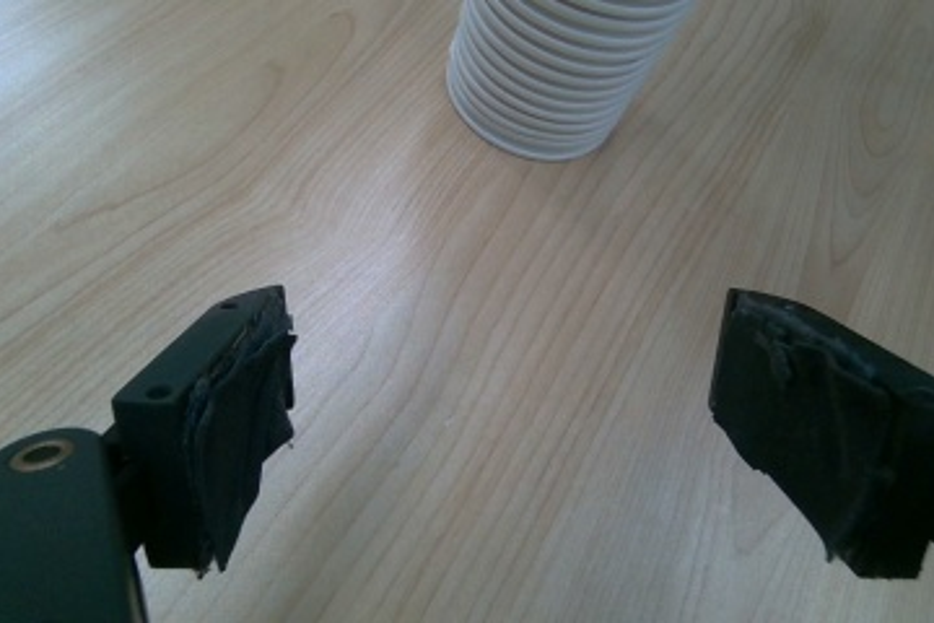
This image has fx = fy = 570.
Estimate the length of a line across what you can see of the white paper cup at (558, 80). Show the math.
Physical size: about 7.2 cm
Endpoints: (447, 80), (644, 80)
Apparent size = 644 - 447 = 197 px
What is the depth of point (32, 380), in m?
0.151
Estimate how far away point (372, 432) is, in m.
0.162
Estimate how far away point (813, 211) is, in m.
0.235
